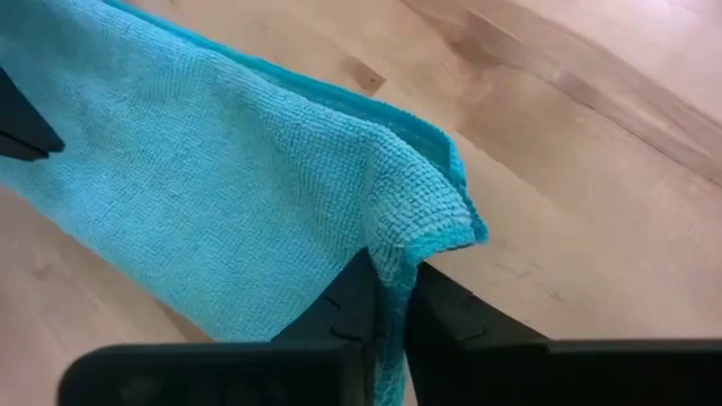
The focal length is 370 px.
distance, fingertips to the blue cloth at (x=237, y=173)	3 inches
